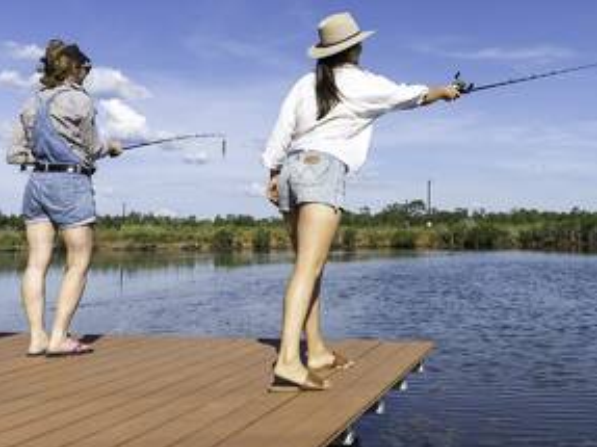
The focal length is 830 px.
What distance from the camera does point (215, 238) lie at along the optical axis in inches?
2133

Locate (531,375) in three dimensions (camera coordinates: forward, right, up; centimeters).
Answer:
(748, 212, -137)

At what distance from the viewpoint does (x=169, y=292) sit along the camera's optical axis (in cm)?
1884

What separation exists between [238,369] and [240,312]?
8.02 metres

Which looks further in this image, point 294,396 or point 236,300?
point 236,300

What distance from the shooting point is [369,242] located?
53.5 metres

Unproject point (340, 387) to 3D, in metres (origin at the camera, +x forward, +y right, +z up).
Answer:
(4.79, 0.25, -0.92)

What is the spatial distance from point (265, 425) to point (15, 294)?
1632 centimetres

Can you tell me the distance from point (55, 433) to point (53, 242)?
8.16 ft

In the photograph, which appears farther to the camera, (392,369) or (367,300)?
(367,300)

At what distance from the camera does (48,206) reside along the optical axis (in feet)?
18.9

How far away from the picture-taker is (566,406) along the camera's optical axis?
6.19 meters

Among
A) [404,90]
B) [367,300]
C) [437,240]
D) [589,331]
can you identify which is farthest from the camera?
[437,240]

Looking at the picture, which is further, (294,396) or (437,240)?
(437,240)

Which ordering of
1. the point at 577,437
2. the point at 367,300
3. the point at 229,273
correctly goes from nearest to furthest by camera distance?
the point at 577,437 < the point at 367,300 < the point at 229,273

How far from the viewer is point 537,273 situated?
2285cm

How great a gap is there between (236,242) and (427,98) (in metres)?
48.1

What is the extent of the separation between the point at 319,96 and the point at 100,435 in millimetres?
2035

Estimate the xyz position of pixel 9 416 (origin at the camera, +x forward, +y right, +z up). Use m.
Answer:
(4.12, -1.31, -0.88)

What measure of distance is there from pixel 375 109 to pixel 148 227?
61.8 m

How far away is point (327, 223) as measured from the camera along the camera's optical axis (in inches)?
175

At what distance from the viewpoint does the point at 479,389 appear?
6.92 meters

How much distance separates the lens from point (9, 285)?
21812 millimetres
